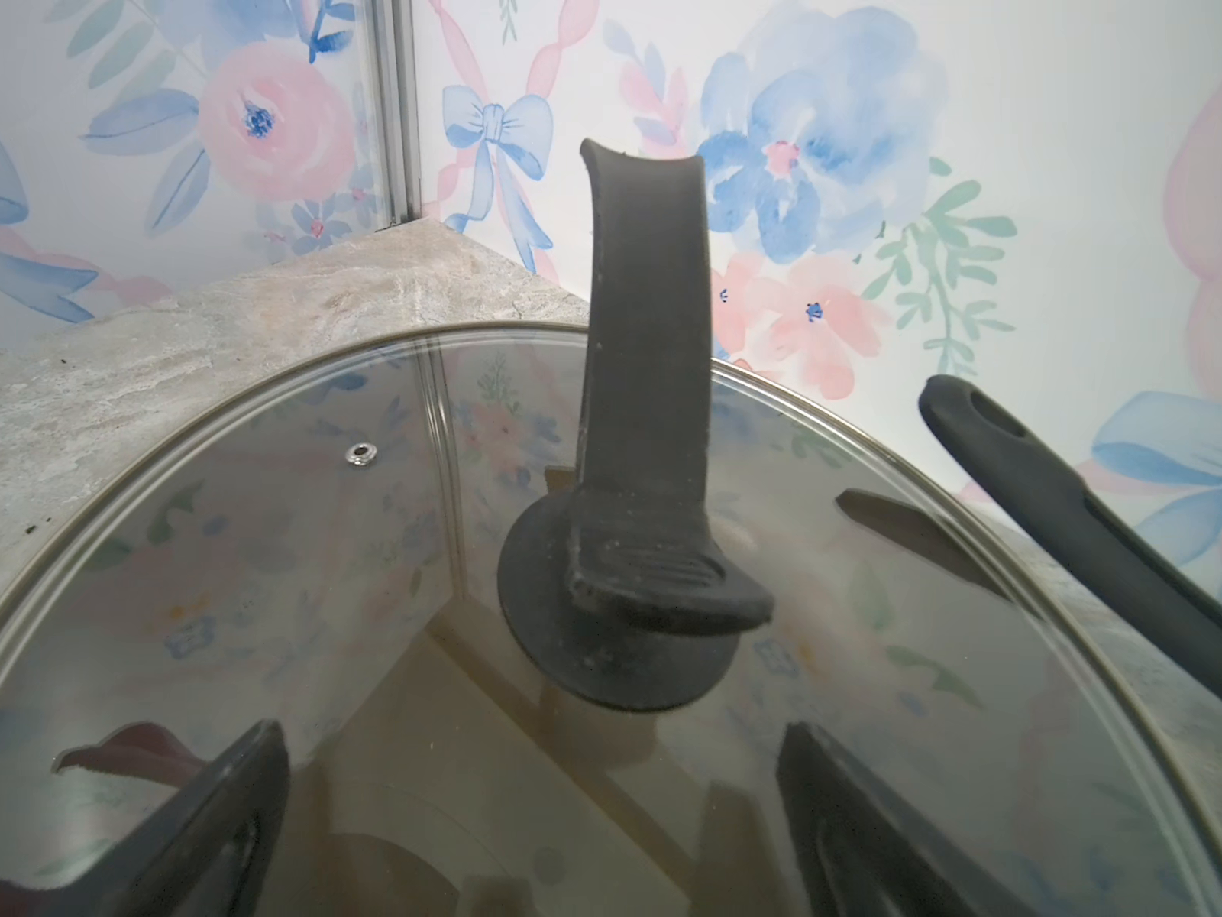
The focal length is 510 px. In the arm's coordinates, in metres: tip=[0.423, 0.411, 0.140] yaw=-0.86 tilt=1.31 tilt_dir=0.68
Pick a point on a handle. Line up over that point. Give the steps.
Handle: at (1140, 587)
Where the gripper would land: (511, 901)
Error right in the picture ≈ 0.210 m
Error up in the picture ≈ 0.071 m
Picture right, in the arm's axes = (cos(yaw), sin(yaw)) = (cos(-0.86), sin(-0.86)) = (0.652, -0.758)
Picture up, in the arm's axes = (-sin(yaw), cos(yaw)) = (0.758, 0.652)
Move = error right × picture right + error up × picture up = 0.210 × (0.652, -0.758) + 0.071 × (0.758, 0.652) = (0.191, -0.113) m
Target = tip + move = (0.423, 0.411) + (0.191, -0.113) = (0.614, 0.298) m
Distance to move = √(0.191² + (-0.113)²) = 0.222 m
Lined up before the move (within 0.02 m)? 0.222 ≥ 0.02, so no
